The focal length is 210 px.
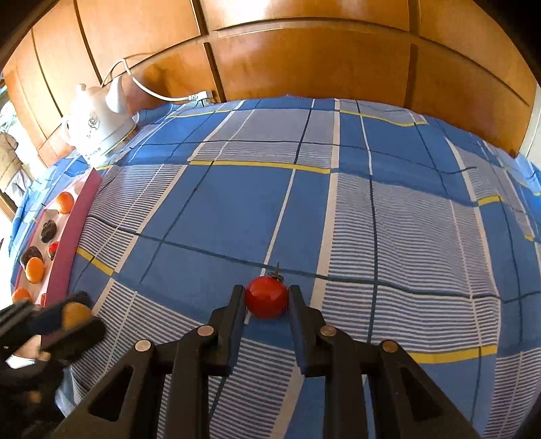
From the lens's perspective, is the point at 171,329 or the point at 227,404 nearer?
the point at 227,404

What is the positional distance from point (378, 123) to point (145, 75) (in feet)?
1.70

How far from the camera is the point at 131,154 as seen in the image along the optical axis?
283 mm

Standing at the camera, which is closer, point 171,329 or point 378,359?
point 378,359

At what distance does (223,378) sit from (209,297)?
0.186 ft

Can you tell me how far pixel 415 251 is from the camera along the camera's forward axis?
5.08 inches

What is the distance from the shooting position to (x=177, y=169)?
23.0 cm

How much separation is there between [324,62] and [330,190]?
0.29m

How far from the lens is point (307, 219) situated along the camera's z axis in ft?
0.53

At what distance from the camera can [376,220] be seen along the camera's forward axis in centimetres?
15.1

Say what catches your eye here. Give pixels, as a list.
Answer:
- dry green stem (275, 276)

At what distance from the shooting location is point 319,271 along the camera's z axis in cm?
13.5

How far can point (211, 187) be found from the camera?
20.0cm

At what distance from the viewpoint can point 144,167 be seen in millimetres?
246

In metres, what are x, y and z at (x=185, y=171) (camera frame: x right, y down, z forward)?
(-0.095, -0.076, 0.224)

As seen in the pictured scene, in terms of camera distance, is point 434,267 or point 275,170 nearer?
point 434,267

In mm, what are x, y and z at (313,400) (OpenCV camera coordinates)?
(27, 92, 87)

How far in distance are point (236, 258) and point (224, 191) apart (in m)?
0.07
